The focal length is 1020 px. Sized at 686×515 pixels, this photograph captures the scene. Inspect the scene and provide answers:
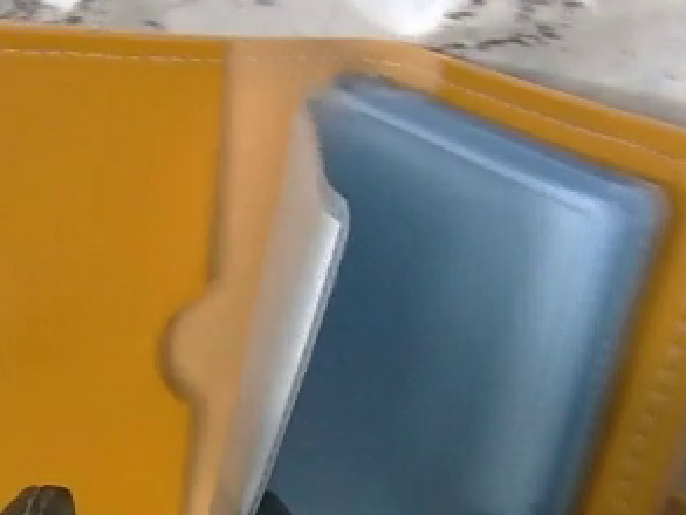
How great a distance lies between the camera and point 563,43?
0.493ft

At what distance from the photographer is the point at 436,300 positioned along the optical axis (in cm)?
14.0

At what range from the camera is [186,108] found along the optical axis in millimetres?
158

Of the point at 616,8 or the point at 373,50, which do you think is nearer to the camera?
the point at 616,8

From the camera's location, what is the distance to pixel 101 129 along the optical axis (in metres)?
0.157

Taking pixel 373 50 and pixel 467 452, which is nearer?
pixel 467 452

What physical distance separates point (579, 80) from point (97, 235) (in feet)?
0.249

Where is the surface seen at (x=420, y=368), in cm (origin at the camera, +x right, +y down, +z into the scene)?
(1.0, 1.6, 14.4)

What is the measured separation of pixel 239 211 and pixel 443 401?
47 millimetres

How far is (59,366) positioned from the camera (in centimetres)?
17.1

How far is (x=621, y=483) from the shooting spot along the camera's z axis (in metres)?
0.135

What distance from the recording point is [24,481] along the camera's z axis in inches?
6.99

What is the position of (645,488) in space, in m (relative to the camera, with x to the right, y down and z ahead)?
(0.038, 0.030, 0.134)

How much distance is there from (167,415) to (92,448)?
0.050ft

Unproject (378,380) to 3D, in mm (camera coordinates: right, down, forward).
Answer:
(5, 18, 150)

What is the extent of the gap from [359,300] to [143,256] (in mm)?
39

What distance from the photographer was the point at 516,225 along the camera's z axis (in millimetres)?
129

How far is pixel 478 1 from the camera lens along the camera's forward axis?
15.9cm

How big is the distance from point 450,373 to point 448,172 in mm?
27

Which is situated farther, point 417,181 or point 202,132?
point 202,132

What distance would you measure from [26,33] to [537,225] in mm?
79
